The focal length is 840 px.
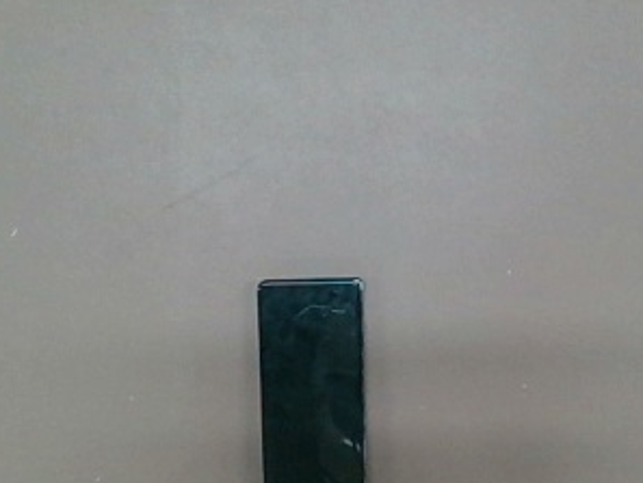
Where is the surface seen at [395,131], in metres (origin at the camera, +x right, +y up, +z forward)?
(0.050, 0.074, 0.569)

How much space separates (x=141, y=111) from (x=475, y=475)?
1.115ft

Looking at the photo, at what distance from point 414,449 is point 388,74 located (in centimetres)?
25.7

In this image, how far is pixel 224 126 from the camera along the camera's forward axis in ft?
1.886

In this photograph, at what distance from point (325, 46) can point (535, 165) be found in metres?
0.162

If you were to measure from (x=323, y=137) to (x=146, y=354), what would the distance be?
7.61 inches

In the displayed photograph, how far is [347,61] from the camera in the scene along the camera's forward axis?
568 millimetres

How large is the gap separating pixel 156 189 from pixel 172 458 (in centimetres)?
18.8

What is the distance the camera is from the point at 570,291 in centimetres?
56.7

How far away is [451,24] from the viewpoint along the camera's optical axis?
56.3 centimetres

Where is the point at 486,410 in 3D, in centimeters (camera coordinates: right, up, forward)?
(11.5, -11.8, 57.3)

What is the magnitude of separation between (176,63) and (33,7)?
103 millimetres

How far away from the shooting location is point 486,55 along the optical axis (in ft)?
1.847

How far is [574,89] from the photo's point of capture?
22.07 inches

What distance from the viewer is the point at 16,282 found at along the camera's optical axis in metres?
0.587

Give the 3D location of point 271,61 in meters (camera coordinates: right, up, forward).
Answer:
(-0.033, 0.119, 0.571)

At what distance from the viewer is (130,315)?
0.584 meters

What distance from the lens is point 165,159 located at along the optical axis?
1.897ft
